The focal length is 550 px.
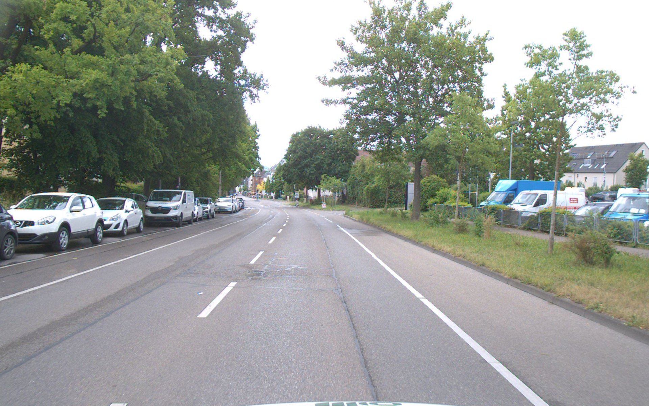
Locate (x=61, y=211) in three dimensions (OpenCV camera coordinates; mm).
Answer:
(-7700, 328, 15655)

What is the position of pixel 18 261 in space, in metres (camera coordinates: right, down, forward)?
(-7.46, 1.40, 13.05)

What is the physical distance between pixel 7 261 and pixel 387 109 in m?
19.5

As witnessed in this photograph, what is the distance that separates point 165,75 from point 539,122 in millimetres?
15563

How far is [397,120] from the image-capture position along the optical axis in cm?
2922

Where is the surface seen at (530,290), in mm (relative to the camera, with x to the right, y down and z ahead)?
(3517, 1513, 9580)

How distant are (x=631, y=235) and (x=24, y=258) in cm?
1887

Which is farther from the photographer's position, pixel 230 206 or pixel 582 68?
pixel 230 206

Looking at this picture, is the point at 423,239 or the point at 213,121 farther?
the point at 213,121

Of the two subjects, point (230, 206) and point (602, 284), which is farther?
point (230, 206)

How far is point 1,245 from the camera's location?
12.6 m

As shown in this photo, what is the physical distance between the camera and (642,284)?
8.73 m

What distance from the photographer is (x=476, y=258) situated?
13.2 m

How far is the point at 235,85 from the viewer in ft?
135

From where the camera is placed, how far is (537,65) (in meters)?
13.3

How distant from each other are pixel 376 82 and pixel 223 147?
23.9 m

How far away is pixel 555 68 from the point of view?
1302cm

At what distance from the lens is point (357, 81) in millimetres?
31518

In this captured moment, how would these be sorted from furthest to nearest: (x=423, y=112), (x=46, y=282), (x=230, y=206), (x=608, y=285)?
(x=230, y=206), (x=423, y=112), (x=46, y=282), (x=608, y=285)

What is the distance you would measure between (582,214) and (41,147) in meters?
24.9

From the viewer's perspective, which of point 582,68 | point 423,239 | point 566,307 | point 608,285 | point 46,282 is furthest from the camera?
point 423,239

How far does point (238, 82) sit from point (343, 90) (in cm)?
1679

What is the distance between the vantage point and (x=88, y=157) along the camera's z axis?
2605 cm
